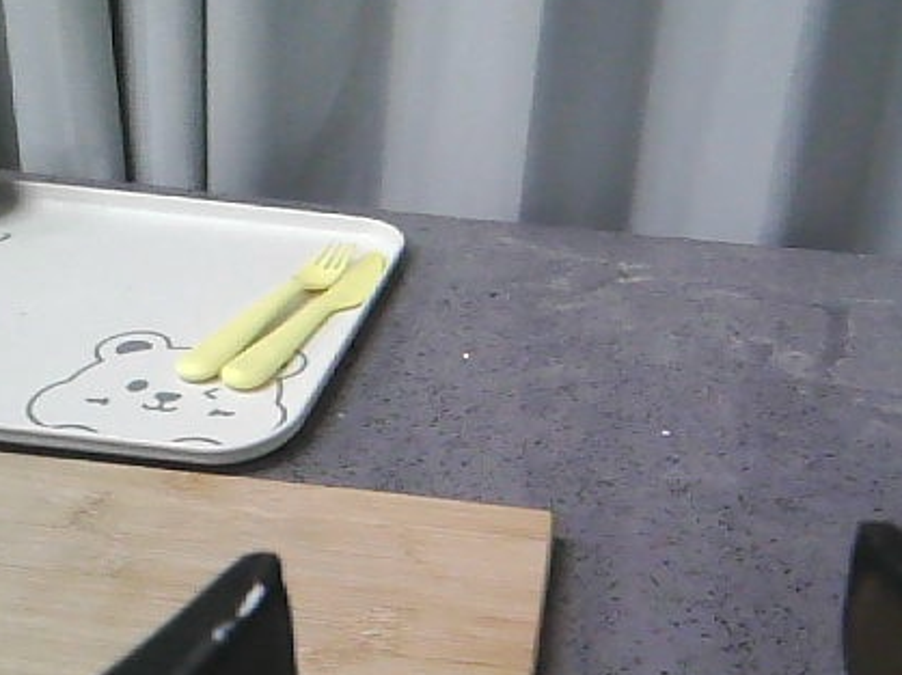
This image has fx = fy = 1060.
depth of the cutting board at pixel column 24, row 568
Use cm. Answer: about 37.1 cm
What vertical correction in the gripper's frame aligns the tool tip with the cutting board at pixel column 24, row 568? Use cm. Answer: down 13.7 cm
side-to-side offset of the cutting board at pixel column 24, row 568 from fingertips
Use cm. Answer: left 18.9 cm
